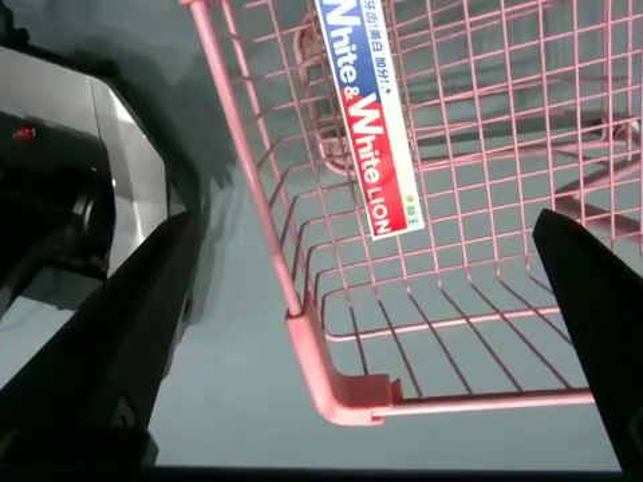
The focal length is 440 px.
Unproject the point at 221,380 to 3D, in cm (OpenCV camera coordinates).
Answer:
(-27.6, 39.0, 120.0)

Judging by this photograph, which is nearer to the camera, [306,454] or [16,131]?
[16,131]

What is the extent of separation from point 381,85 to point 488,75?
2.239 feet

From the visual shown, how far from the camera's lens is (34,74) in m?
0.671

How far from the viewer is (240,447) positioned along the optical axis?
1.319 m

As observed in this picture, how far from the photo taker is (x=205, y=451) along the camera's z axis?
1.329m

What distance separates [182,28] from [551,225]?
34.73 inches

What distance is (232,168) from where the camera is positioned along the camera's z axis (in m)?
0.934

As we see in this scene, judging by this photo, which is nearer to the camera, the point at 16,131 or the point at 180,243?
the point at 180,243

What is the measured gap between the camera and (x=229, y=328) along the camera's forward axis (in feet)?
3.678

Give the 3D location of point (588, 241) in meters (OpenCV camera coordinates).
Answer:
(0.068, 0.000, 0.108)

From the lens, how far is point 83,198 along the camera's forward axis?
731 millimetres

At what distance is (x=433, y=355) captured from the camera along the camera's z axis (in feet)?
3.555

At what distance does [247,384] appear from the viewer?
3.954 ft

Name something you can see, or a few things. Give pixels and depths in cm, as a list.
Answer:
- cart (302, 322): 23.1 cm

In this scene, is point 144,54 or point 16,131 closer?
point 16,131

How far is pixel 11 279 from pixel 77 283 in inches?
11.90

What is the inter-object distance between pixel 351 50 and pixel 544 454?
145.2 cm
